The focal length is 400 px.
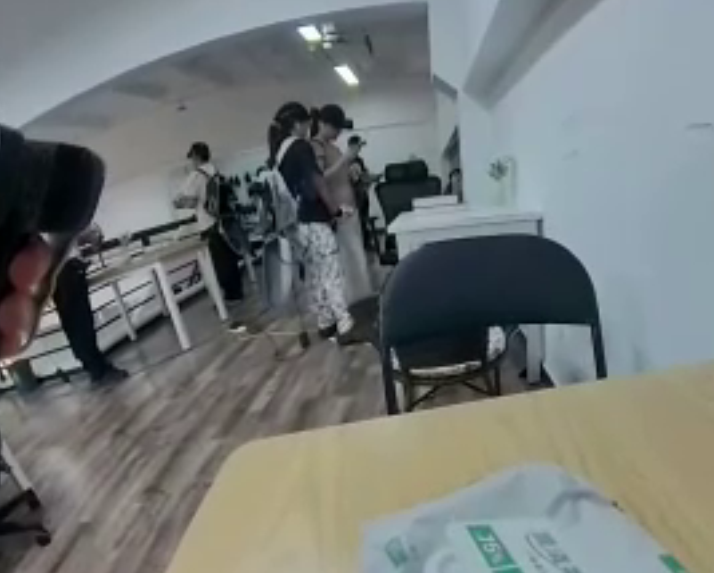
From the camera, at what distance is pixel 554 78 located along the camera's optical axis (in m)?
1.241

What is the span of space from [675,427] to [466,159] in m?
2.878

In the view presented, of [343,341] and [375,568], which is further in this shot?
[343,341]

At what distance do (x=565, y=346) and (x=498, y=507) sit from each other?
1417 millimetres

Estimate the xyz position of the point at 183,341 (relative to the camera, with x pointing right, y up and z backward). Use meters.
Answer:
(-1.460, -0.401, -3.490)

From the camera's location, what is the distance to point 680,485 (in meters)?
0.161

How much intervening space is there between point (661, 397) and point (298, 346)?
2748 mm

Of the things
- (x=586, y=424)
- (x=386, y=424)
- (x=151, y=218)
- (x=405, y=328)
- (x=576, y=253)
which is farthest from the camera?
(x=151, y=218)

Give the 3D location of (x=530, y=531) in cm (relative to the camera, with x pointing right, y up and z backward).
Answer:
(6.6, -9.8, -13.1)

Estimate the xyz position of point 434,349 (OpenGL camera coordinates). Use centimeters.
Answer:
(21.8, -17.7, -115.4)

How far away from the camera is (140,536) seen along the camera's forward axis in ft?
4.373

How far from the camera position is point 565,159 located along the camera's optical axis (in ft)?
3.974

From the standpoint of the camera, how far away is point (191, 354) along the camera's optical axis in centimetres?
333.5

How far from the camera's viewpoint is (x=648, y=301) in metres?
0.706

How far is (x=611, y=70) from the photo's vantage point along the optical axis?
81.6 centimetres

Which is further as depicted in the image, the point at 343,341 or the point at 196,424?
the point at 343,341

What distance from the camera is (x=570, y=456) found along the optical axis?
0.724ft

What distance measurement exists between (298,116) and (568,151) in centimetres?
208.7

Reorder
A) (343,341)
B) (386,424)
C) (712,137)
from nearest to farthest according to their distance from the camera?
(386,424) < (712,137) < (343,341)

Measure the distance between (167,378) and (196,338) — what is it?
2.761 feet

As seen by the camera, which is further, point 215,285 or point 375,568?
point 215,285

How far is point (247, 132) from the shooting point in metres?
5.176

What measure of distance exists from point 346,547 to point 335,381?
2.034 m
